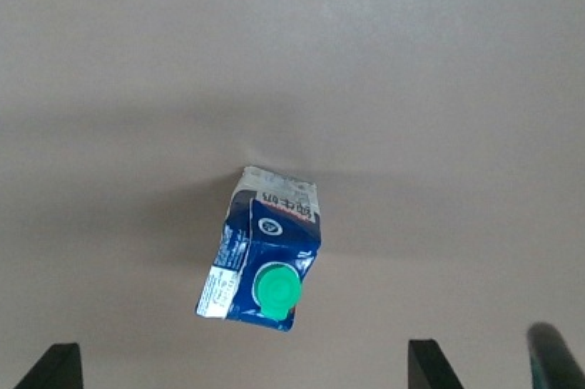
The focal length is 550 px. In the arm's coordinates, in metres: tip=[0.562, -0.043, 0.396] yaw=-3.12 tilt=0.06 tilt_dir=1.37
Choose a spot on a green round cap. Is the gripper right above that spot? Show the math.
Green round cap: pixel (276, 285)
Where the gripper would land: (272, 137)
Offset right in the image ~ 0.006 m
Offset up in the image ~ -0.067 m
Image right, in the arm's axes = (cos(yaw), sin(yaw)) = (cos(-3.12), sin(-3.12)) = (-1.000, -0.022)
Image up, in the arm's axes = (-sin(yaw), cos(yaw)) = (0.022, -1.000)
Move = offset right * image right + offset up * image up = 0.006 * (-1.000, -0.022) + (-0.067) * (0.022, -1.000) = (-0.007, 0.067) m
Goal = tip + move = (0.562, -0.043) + (-0.007, 0.067) = (0.555, 0.024) m
Distance to move = sqrt((-0.007)**2 + 0.067**2) = 0.067 m
Lined up (within 0.02 m)? 0.067 >= 0.02, so no
